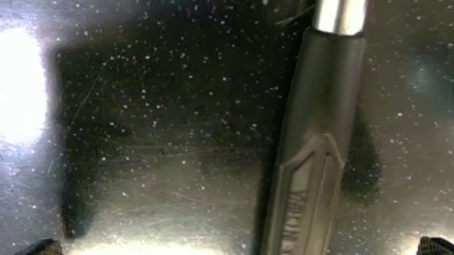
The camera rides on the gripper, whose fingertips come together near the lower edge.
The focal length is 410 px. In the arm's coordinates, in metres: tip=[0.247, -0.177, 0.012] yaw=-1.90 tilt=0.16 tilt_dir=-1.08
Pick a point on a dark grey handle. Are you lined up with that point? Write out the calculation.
Dark grey handle: pixel (304, 206)
Spot straight below the gripper: (238, 223)
Offset right in the picture ≈ 0.015 m
Offset up in the picture ≈ 0.011 m
Picture right, in the arm's axes = (cos(yaw), sin(yaw)) = (cos(-1.90), sin(-1.90)) = (-0.323, -0.946)
Picture up, in the arm's axes = (-sin(yaw), cos(yaw)) = (0.946, -0.323)
Move = offset right × picture right + offset up × picture up = 0.015 × (-0.323, -0.946) + 0.011 × (0.946, -0.323) = (0.006, -0.018) m
New position = tip + move = (0.247, -0.177) + (0.006, -0.018) = (0.253, -0.195) m
Length of the move = √(0.006² + (-0.018)²) = 0.019 m
Lined up (within 0.02 m)? 0.019 < 0.02, so yes
